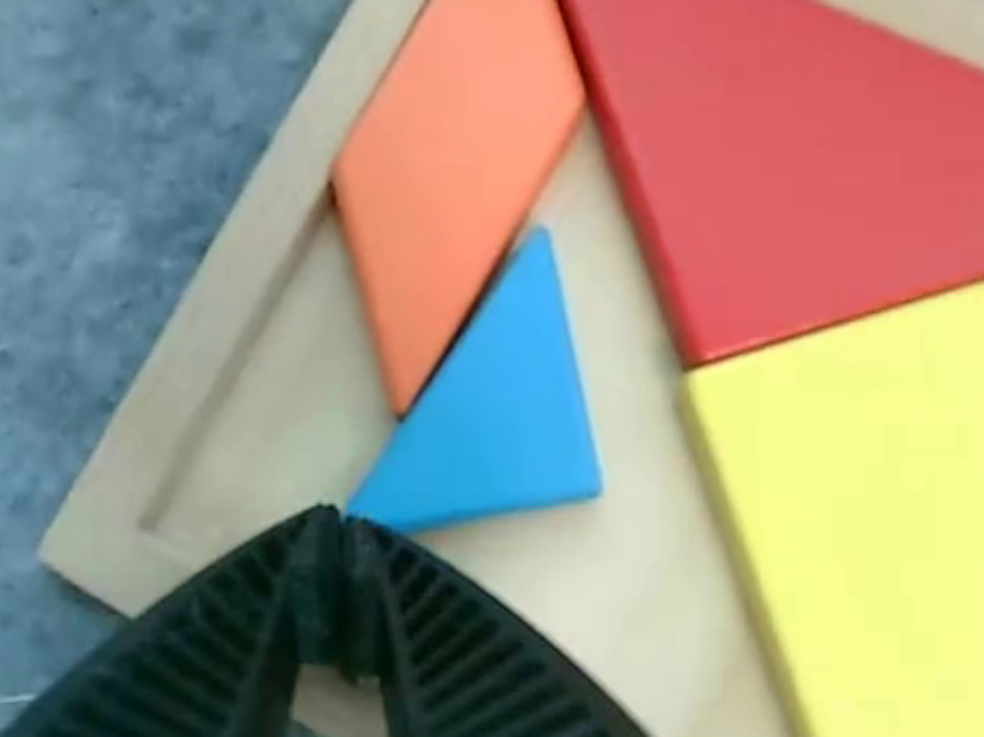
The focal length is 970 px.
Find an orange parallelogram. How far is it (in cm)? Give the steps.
Location: (457, 169)
Endpoints: (372, 98), (538, 196)
Apparent size = sqrt((538 - 372)^2 + (196 - 98)^2) = 193 px
Actual size: about 2.6 cm
Depth = focal length * actual size / apparent size = 970 * 2.6 / 193 = 13.1 cm
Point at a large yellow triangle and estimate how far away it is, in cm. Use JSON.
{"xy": [911, 528], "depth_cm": 11.4}
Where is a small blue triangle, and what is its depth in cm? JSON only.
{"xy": [500, 422], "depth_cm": 12.0}
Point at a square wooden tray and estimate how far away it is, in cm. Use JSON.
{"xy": [232, 398], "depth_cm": 13.2}
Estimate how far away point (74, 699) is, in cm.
8.8
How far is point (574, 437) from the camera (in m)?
0.12
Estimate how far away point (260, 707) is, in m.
0.10
